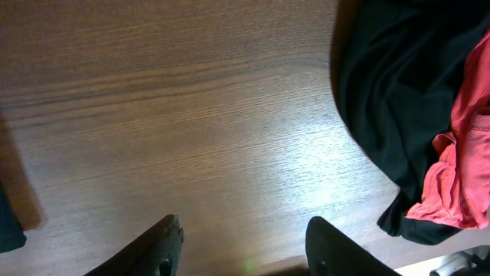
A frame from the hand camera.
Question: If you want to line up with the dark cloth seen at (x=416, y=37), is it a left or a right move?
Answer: right

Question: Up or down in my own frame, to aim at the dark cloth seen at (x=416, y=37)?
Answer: up

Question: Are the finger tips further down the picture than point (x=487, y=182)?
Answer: yes

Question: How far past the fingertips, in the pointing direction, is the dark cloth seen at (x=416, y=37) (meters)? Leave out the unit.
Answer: 0.183

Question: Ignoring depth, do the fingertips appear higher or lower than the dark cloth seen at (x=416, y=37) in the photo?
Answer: lower

